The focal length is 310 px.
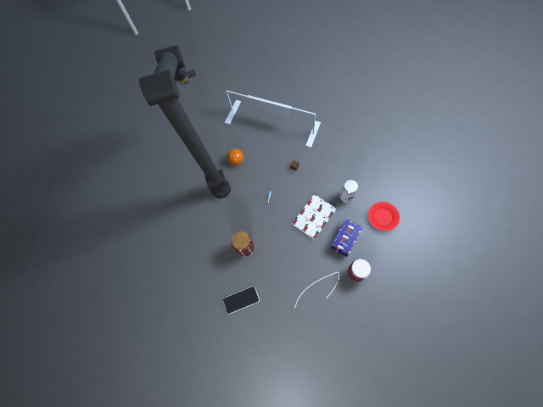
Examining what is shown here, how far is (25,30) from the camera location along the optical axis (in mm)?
2097

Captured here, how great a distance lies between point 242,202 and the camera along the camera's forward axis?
151.2 centimetres

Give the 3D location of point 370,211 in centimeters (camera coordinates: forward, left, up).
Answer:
(143.1, -45.5, -3.7)

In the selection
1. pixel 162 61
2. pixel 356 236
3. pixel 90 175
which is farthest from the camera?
pixel 90 175

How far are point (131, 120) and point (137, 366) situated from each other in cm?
125.3

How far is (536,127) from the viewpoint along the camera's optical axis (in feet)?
5.047

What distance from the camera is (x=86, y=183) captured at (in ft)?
5.309

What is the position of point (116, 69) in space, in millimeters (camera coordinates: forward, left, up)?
(1901, 947, 823)

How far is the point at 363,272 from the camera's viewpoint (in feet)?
4.086

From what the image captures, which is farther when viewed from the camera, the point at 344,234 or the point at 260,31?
the point at 260,31

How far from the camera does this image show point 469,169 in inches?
58.46

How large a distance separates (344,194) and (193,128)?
73.1cm

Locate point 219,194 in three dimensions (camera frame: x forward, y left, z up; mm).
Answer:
(1498, 252, 43)

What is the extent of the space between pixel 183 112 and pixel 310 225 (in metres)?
0.767

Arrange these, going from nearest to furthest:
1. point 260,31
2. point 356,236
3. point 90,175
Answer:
point 356,236, point 90,175, point 260,31

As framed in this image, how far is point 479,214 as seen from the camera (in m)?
1.401

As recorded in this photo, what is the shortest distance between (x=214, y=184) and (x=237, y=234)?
26.3 cm

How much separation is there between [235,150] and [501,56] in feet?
5.119

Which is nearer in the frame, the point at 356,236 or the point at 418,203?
the point at 356,236

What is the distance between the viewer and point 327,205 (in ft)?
4.786

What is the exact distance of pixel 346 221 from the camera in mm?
1370

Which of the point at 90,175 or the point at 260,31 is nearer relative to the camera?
the point at 90,175

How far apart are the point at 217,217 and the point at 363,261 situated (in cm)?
69.4
